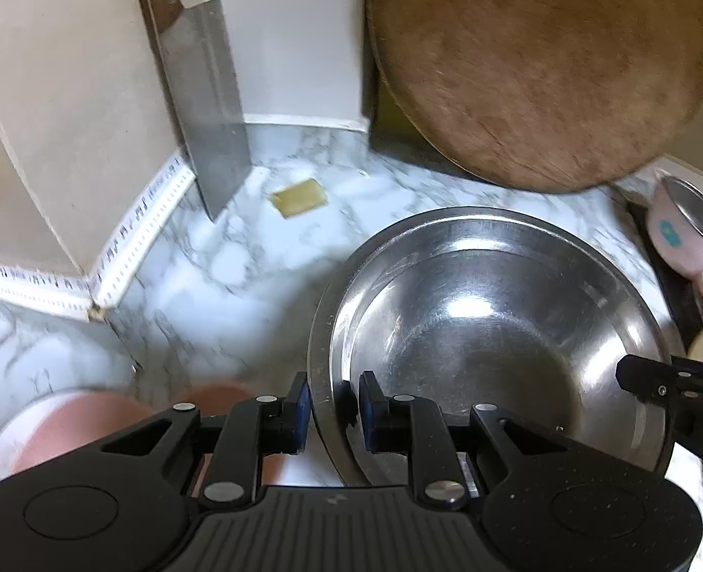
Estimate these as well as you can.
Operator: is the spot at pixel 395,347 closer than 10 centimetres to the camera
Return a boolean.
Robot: false
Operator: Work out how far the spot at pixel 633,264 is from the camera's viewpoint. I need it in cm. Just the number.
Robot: 34.0
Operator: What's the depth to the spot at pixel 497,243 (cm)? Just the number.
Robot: 20.2
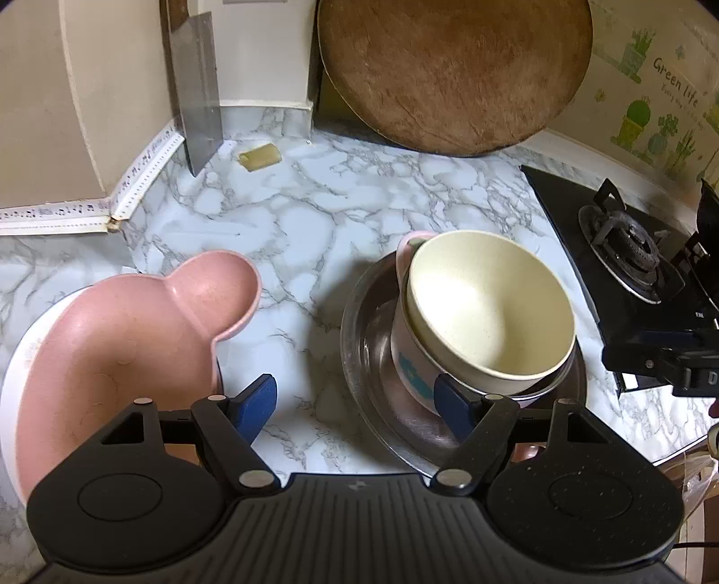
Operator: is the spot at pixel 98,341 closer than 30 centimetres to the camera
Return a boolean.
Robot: true
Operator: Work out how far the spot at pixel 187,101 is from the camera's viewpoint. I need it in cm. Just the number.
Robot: 29.3
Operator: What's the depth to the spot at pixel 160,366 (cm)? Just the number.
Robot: 19.9
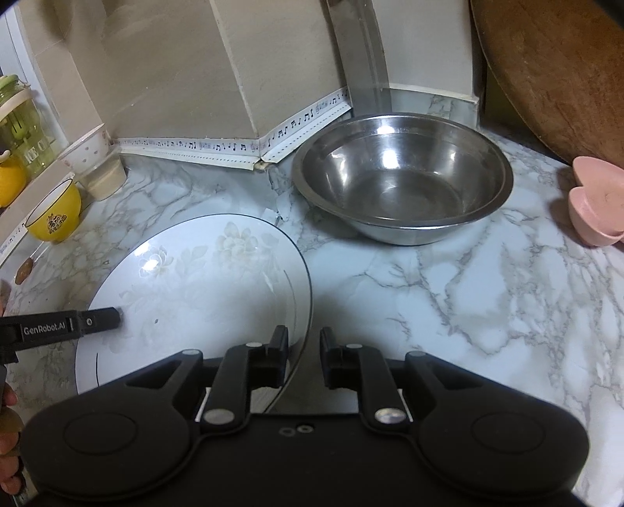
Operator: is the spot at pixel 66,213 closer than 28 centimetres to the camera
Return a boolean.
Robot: false
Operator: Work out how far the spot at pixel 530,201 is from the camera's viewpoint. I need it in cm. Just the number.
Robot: 23.3
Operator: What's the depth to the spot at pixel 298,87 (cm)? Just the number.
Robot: 25.6
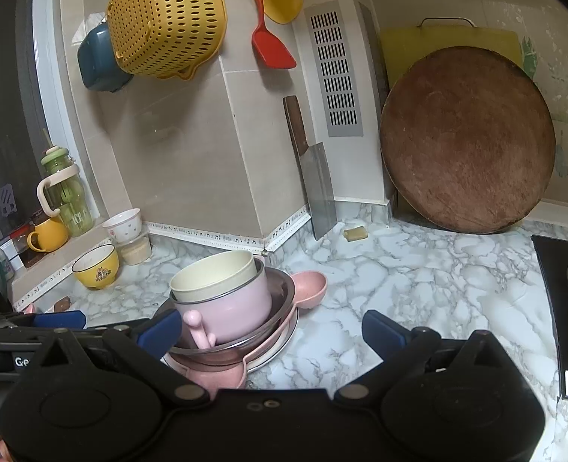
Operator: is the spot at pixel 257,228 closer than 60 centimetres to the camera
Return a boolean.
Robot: true
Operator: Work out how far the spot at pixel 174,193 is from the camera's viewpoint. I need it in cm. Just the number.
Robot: 57.6
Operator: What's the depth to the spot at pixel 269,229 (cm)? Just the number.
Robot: 50.1
